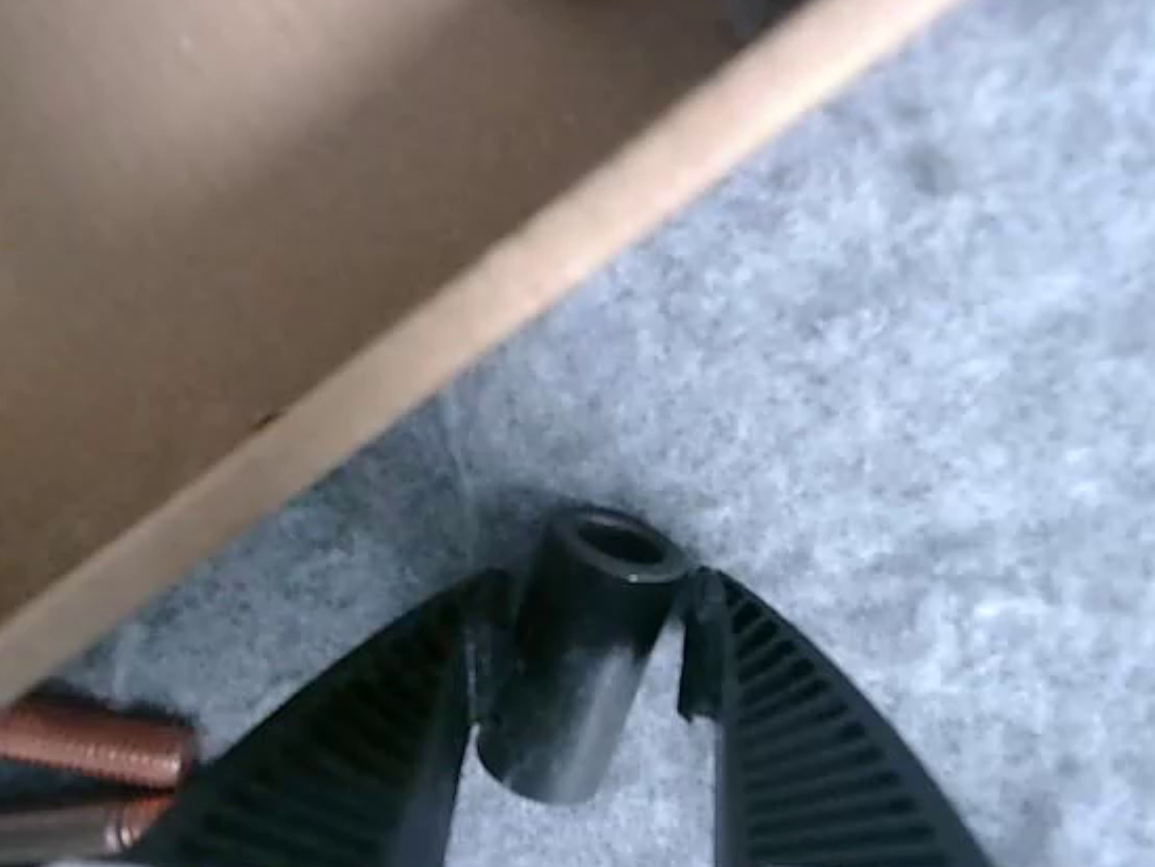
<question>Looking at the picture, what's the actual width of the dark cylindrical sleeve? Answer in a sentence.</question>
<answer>It's about 1.6 cm across.</answer>
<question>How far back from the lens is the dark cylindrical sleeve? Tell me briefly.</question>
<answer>Maybe 10.9 cm.</answer>
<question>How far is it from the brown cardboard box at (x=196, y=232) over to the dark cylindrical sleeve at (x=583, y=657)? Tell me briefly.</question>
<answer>Estimated: 7.0 cm.</answer>
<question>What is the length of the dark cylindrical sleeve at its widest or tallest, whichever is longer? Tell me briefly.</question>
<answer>Roughly 3.7 cm at its longest.</answer>
